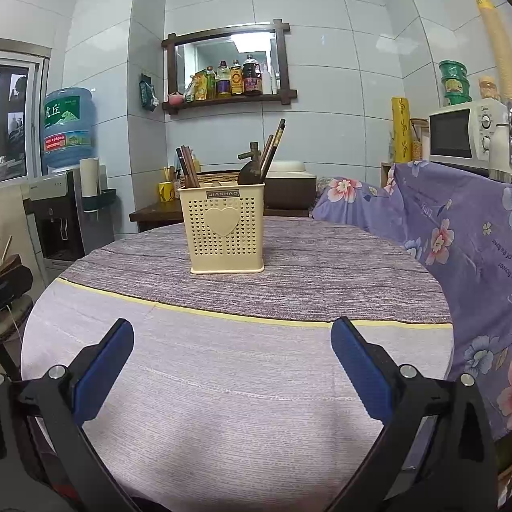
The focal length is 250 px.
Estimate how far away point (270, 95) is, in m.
1.121
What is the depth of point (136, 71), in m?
0.966
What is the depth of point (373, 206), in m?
0.836
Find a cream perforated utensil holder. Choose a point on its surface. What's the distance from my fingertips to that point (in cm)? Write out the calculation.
Where the fingertips would meet: at (233, 317), depth ≈ 12.9 cm
Cream perforated utensil holder: at (223, 217), depth ≈ 40.6 cm
Forward = object depth - fingertip depth = 40.6 - 12.9 = 27.7 cm
Right of the fingertips ≈ -1.4 cm
Down from the fingertips ≈ -9.0 cm
Straight-line distance = sqrt(forward^2 + right^2 + down^2) = sqrt(27.7^2 + (-1.4)^2 + (-9.0)^2) = 29.2 cm
